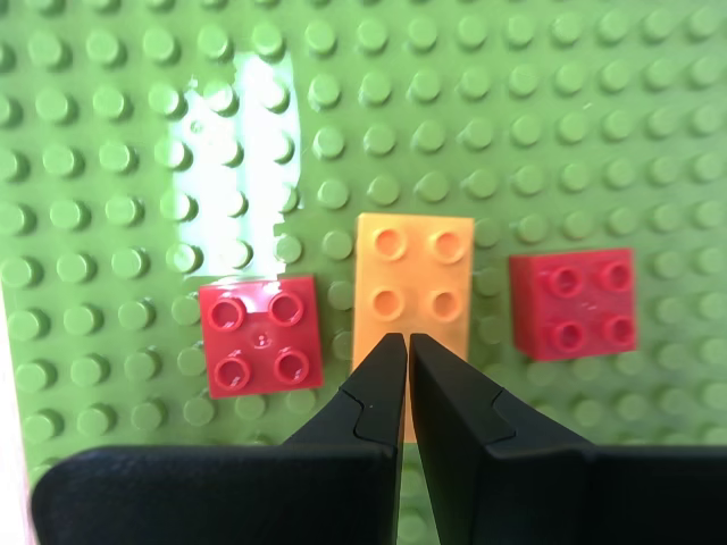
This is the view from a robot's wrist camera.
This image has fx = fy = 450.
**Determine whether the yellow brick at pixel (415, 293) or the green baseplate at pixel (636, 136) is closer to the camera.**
the yellow brick

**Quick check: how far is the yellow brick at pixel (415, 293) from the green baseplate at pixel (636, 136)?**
about 100 mm

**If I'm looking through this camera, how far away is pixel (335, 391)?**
about 152 mm

